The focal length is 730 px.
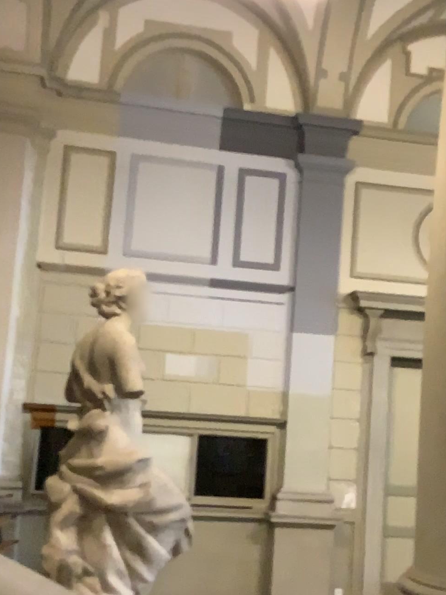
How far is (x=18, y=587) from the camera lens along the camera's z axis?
4.96 ft

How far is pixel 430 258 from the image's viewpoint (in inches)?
184

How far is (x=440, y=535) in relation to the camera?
4.25 metres

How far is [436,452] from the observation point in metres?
4.33

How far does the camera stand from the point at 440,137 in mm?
4742
